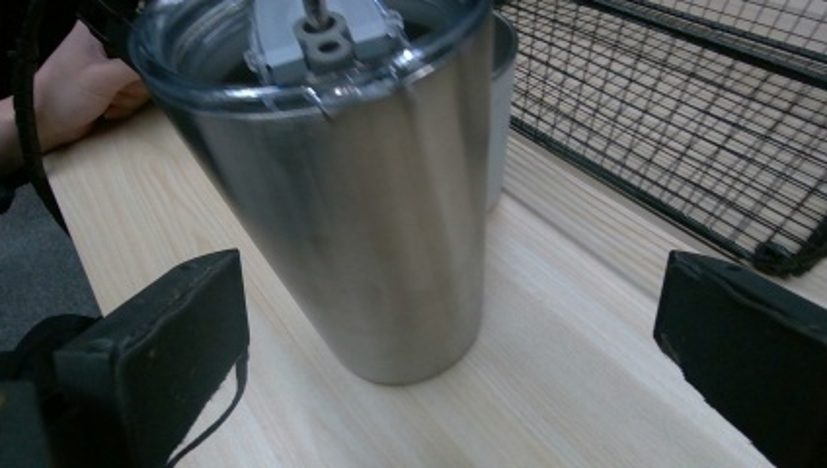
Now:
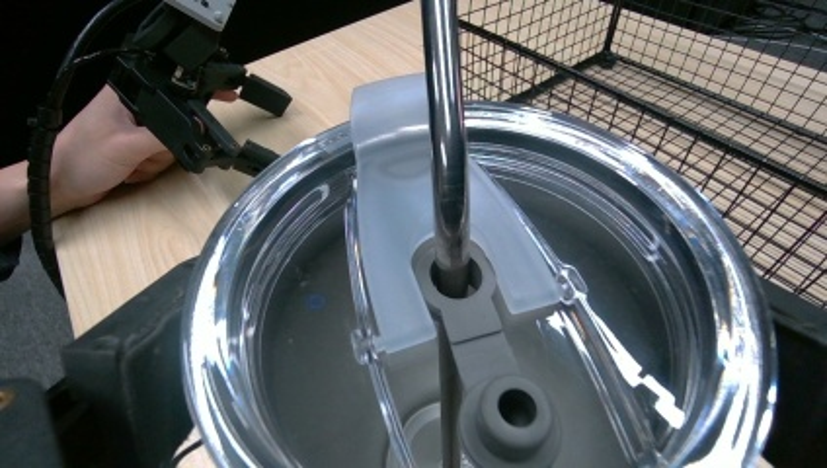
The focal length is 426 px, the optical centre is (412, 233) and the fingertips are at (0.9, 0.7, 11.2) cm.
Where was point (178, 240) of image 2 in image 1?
[158, 162]
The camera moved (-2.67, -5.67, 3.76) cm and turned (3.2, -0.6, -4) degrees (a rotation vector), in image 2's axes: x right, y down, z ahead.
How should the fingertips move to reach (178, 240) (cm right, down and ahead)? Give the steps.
Match in image 1: (158, 162)
Lens distortion: small
With the camera's turn undone = (158, 162) rotated by (-3.2, 0.6, 4) degrees = (171, 170)
Disparity in y = 170 − 240 = -70 px
Pixels from centre = 170 − 233 = -63 px
Depth = (focal length × move down − pixels from centre × move ahead) / disparity = (426 × (-5.67) − (-63) × 3.76) / (-70) = (-2415.42 − (-236.88)) / (-70) = -2178.54 / (-70) = 31.1 cm
Right of the camera ≈ -17.3 cm
Down from the camera ≈ 0.5 cm
Offset = (right, down, depth) − fingertips = (-17.3, 0.5, 31.1) − (0.9, 0.7, 11.2) = (-18.2, -0.2, 19.9) cm
If I closed now, would that point be between the fingertips? no
